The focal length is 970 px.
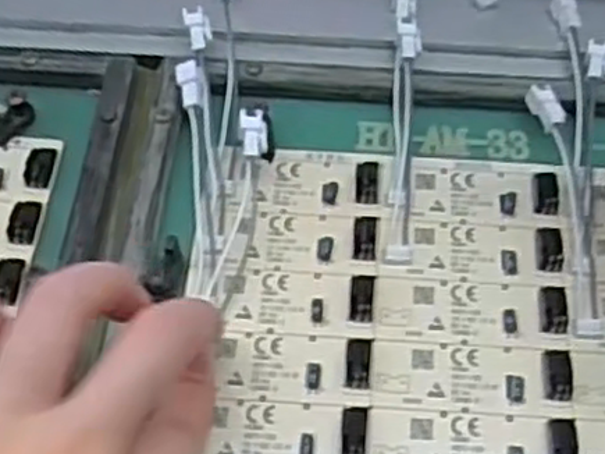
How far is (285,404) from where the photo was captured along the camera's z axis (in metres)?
0.310

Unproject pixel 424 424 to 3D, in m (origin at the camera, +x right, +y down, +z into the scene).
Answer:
(0.039, 0.062, 0.305)

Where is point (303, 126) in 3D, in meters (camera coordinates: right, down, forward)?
(0.001, -0.038, 0.367)

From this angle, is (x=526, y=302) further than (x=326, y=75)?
No

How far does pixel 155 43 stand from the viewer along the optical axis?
1.238ft

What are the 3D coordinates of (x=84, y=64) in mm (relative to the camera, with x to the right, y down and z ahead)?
(-83, -62, 375)

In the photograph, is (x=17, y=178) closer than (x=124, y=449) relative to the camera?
No

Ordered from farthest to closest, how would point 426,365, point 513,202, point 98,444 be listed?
point 513,202, point 426,365, point 98,444

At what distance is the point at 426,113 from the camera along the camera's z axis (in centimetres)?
37.2

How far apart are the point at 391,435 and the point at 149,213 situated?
114mm

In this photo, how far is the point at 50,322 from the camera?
240 millimetres

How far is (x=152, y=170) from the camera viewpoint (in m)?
0.349

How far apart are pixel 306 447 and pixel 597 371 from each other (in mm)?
98

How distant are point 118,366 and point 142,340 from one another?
0.034 ft

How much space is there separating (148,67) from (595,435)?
0.704 ft

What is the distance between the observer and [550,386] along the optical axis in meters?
0.308

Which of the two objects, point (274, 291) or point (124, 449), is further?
point (274, 291)

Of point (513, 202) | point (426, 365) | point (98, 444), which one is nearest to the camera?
point (98, 444)

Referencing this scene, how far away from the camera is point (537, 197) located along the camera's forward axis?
0.347 meters

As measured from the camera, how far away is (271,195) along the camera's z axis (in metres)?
0.353

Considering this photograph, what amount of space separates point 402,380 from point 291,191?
0.084 m

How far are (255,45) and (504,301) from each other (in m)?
0.140

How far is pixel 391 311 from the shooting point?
32.6 centimetres
